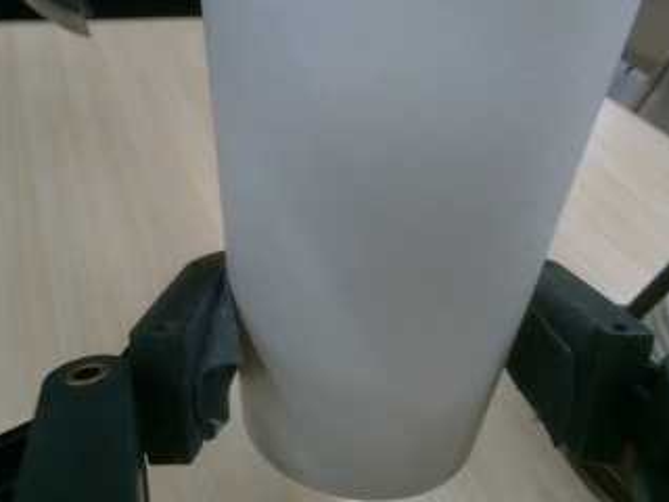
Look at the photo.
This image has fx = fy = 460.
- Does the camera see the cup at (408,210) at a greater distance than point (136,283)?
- no
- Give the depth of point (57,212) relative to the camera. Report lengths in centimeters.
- 22.4 centimeters
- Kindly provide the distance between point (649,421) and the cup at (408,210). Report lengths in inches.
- 1.8 inches
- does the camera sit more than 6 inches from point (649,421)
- no
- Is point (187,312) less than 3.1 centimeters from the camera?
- no
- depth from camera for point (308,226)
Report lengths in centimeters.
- 6.1 centimeters
